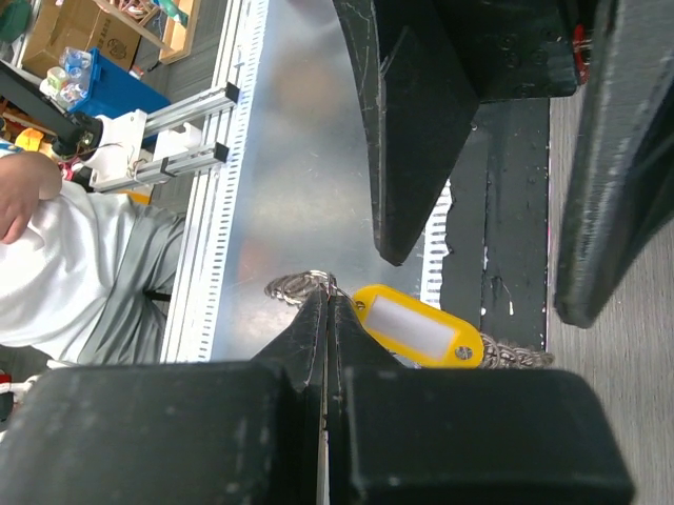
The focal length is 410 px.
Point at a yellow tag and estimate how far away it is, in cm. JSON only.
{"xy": [415, 330], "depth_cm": 14.2}
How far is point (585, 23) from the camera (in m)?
0.133
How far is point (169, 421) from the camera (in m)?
0.031
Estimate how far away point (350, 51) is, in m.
0.136
